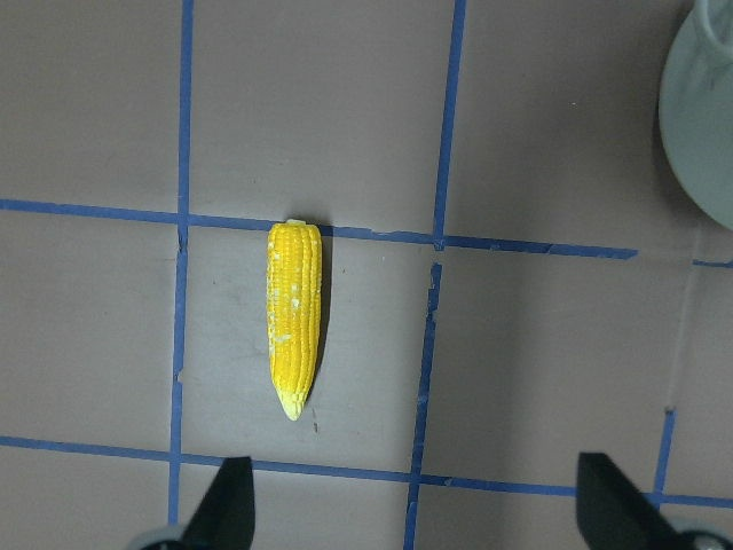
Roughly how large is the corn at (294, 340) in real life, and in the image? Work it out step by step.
Actual size: about 19.2 cm
Endpoints: (294, 220), (294, 421)
Size in pixels = 421 - 220 = 201 px
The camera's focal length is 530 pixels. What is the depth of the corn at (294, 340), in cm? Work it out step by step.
Distance = focal length * actual size / size in pixels = 530 * 19.2 / 201 = 50.6 cm
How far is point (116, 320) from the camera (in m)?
0.510
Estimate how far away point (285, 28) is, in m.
0.465
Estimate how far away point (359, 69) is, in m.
0.469
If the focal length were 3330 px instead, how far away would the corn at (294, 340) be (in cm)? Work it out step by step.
Distance = focal length * actual size / size in pixels = 3330 * 19.2 / 201 = 318.1 cm
